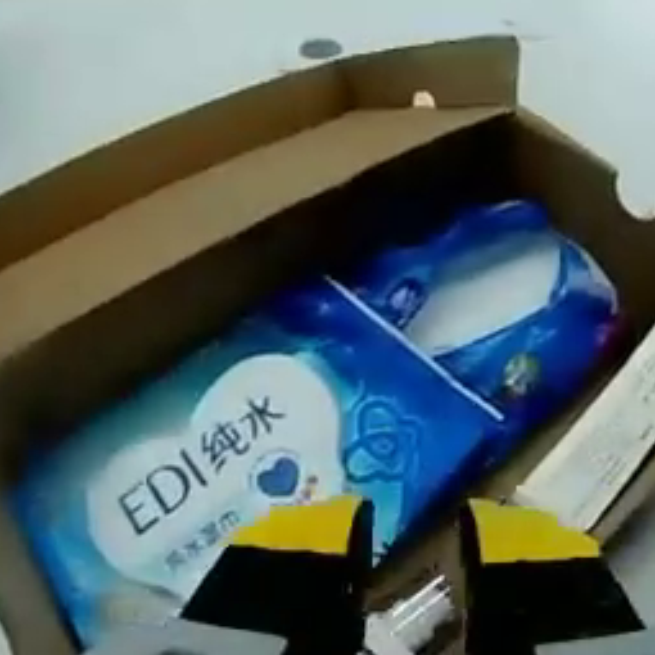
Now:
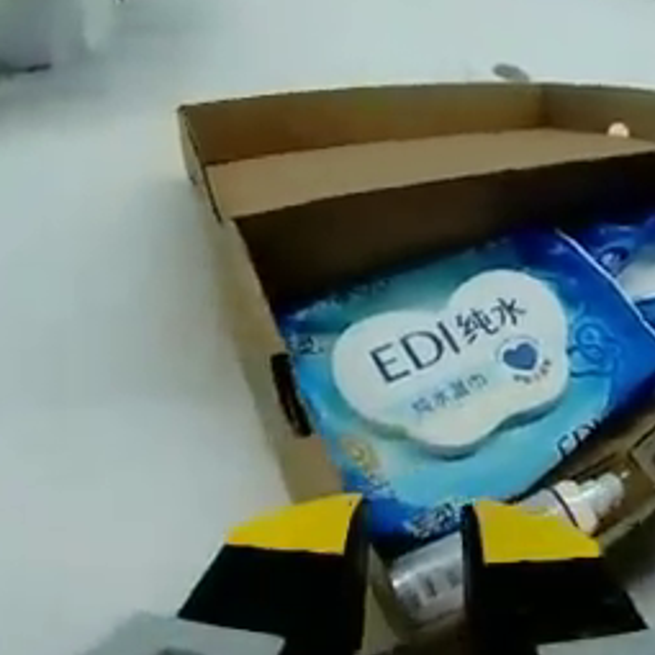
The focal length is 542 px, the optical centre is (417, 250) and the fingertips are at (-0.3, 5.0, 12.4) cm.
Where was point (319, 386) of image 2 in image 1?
[77, 544]
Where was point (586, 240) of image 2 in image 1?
[369, 280]
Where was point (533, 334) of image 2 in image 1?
[292, 443]
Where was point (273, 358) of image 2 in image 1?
out of view
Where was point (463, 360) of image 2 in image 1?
[212, 496]
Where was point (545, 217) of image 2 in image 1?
[312, 262]
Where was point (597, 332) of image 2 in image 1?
[386, 413]
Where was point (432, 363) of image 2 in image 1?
[180, 504]
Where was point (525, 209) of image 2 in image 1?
[286, 259]
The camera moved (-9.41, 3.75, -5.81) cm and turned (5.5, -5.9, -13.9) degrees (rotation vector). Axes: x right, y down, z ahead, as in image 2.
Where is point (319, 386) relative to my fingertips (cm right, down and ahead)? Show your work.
In image 1: (77, 544)
Lens distortion: too large to triangulate
Estimated depth: about 21.1 cm
Right of the camera: about -3.9 cm
Down from the camera: about 5.5 cm
Offset = (right, down, depth) - fingertips = (-3.9, 5.5, 21.1) - (-0.3, 5.0, 12.4) = (-3.6, 0.5, 8.7) cm
Is that point where the fingertips would close? no
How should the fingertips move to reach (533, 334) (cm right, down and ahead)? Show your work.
In image 1: (292, 443)
Lens distortion: noticeable, but triangulation still works here
With the camera's turn undone = (292, 443) rotated by (-5.5, 5.9, 13.9) degrees = (296, 468)
Disparity in x = 296 - 533 = -237 px
Pixels from centre = 296 - 417 = -121 px
Depth = (focal length * move right - pixels from centre * move ahead) / disparity = (542 * (-9.41) - (-121) * (-5.81)) / (-237) = (-5100.22 - 703.01) / (-237) = -5803.23 / (-237) = 24.5 cm
Right of the camera: about 5.4 cm
Down from the camera: about 3.9 cm
Offset = (right, down, depth) - fingertips = (5.4, 3.9, 24.5) - (-0.3, 5.0, 12.4) = (5.7, -1.1, 12.1) cm
Is that point where the fingertips would close? no
